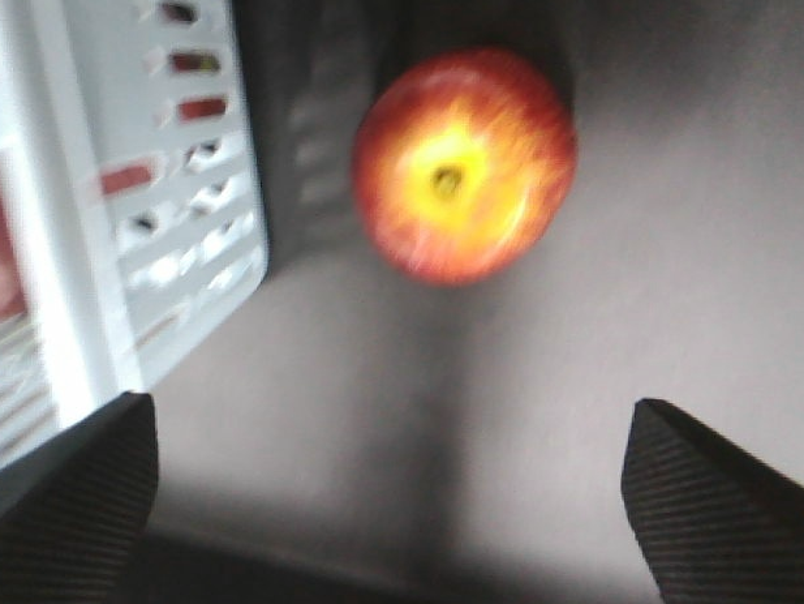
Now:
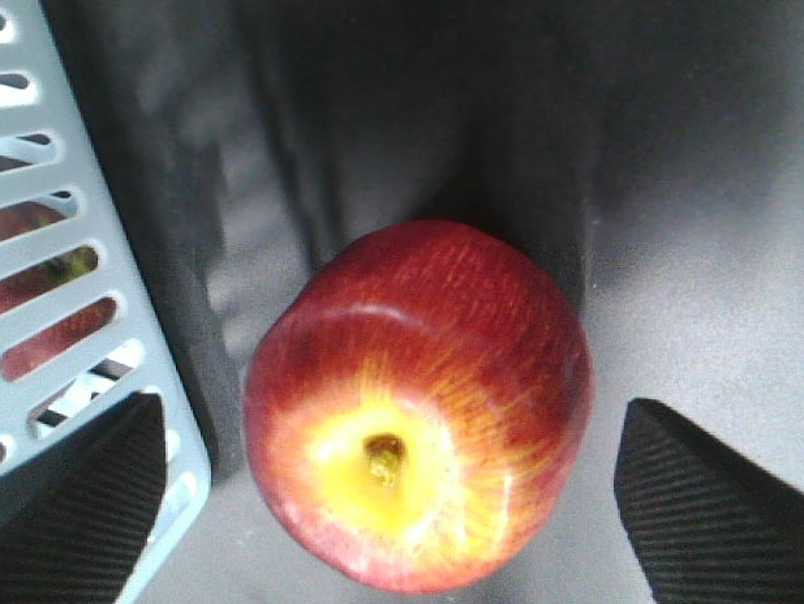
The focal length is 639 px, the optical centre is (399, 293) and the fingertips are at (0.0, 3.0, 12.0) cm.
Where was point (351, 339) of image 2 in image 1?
[445, 89]
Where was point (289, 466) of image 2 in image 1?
[391, 171]
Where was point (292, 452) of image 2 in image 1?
[395, 161]
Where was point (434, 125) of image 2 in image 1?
out of view
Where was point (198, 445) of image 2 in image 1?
[264, 234]
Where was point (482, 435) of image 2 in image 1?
[521, 148]
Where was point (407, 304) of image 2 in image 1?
[483, 70]
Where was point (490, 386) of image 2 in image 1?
[529, 120]
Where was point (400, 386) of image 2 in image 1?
[475, 117]
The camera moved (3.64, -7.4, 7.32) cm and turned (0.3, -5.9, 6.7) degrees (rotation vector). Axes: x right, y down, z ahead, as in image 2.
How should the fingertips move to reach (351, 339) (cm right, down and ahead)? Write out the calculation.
In image 1: (445, 89)
Lens distortion: small
Corrected for the turn = (445, 89) rotated by (-0.3, 5.9, -6.7) degrees = (487, 83)
Shift in y = 83 - 339 = -256 px
Pixels from centre = 83 - 293 = -210 px
Depth = (focal length * move down - pixels from centre * move ahead) / shift = (639 * (-7.4) - (-210) * 7.32) / (-256) = (-4728.6 - (-1537.2)) / (-256) = -3191.4 / (-256) = 12.5 cm
Right of the camera = (x - centre x) * depth / focal length = (351 - 399) * 12.5 / 639 = -0.9 cm
Down from the camera = (y - centre y) * depth / focal length = (339 - 293) * 12.5 / 639 = 0.9 cm
Offset = (right, down, depth) - fingertips = (-0.9, 0.9, 12.5) - (0.0, 3.0, 12.0) = (-0.9, -2.1, 0.5) cm
Between the fingers? maybe
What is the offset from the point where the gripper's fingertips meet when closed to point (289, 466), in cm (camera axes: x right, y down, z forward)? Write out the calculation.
In image 1: (391, 171)
Lens distortion: small
Corrected for the turn = (391, 171) rotated by (-0.3, 5.9, -6.7) degrees = (443, 172)
Shift in y = 172 - 466 = -294 px
Pixels from centre = 172 - 293 = -121 px
Depth = (focal length * move down - pixels from centre * move ahead) / shift = (639 * (-7.4) - (-121) * 7.32) / (-294) = (-4728.6 - (-885.72)) / (-294) = -3842.88 / (-294) = 13.1 cm
Right of the camera = (x - centre x) * depth / focal length = (289 - 399) * 13.1 / 639 = -2.3 cm
Down from the camera = (y - centre y) * depth / focal length = (466 - 293) * 13.1 / 639 = 3.5 cm
Offset = (right, down, depth) - fingertips = (-2.3, 3.5, 13.1) - (0.0, 3.0, 12.0) = (-2.3, 0.5, 1.1) cm
Between the fingers? maybe
